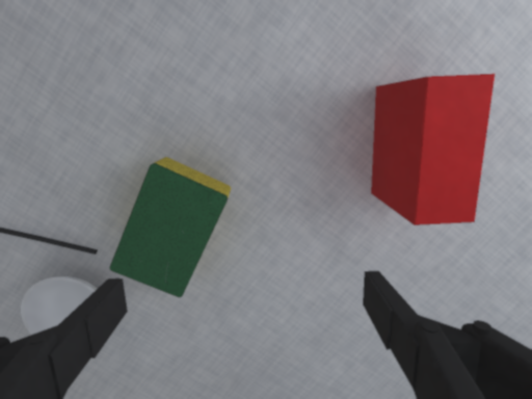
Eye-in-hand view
- what depth is the sponge at 169,225 at
A. 0.404 meters
B. 0.263 meters
- B. 0.263 meters
- Relative to my fingertips, how far to the side is the sponge at 169,225?
A. 0.068 meters to the right
B. 0.068 meters to the left
- B. 0.068 meters to the left
- Move the end effector until it points at the box at 431,147 — how far in each direction, sideways and vertical?
A. 0.114 meters to the right, 0.053 meters up
B. 0.114 meters to the left, 0.053 meters down
C. 0.114 meters to the right, 0.053 meters down
D. 0.114 meters to the left, 0.053 meters up
- A. 0.114 meters to the right, 0.053 meters up
- Tell me the sideways distance I'd have to cover to line up with the bowl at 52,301.
A. 0.200 meters to the left
B. 0.200 meters to the right
- A. 0.200 meters to the left
- To grab the spot at pixel 486,124, do I steer left or right?
A. right
B. left
- A. right
- What's the distance from the claw tips to the spot at pixel 263,18?
A. 0.223 meters
B. 0.333 meters
- A. 0.223 meters
- Which way must you shift to be aligned with the spot at pixel 469,150: left or right?
A. right
B. left
- A. right
